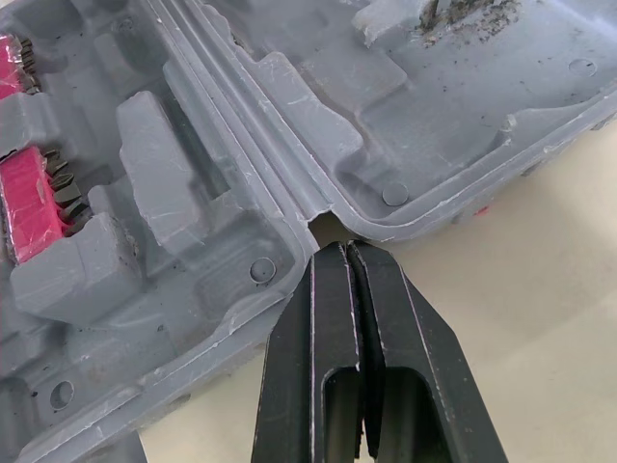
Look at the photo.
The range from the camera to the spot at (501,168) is 92 millimetres.
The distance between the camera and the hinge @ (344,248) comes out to 96 millimetres.
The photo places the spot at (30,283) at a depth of 114 millimetres.
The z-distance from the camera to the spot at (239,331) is 91 millimetres.
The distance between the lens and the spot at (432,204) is 93 millimetres.
